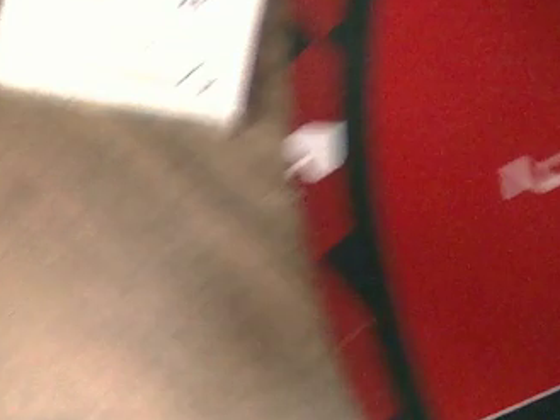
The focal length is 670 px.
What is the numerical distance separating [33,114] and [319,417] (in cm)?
11.5

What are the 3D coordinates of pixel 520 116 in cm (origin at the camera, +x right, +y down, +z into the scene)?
(6.1, -2.4, 18.3)

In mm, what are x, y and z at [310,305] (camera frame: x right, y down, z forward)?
(8, 26, 179)

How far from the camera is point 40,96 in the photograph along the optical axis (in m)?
0.184

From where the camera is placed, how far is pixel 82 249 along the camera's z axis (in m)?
0.179

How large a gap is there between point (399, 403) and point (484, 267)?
0.041 m

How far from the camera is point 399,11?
186mm

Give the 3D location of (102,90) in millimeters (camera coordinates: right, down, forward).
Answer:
(-45, -30, 166)

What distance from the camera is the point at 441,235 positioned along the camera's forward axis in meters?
0.179

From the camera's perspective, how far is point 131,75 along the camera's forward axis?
0.165 meters

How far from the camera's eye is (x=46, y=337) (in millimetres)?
176

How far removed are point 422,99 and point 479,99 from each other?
0.047 ft

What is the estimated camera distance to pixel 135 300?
178 mm

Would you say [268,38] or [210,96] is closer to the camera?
[210,96]

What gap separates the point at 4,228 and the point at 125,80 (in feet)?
0.182

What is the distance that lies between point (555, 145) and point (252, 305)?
0.088 metres

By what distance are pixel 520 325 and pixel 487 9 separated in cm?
8.3

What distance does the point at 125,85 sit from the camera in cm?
16.5

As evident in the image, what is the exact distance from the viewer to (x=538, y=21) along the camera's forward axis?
0.186 metres
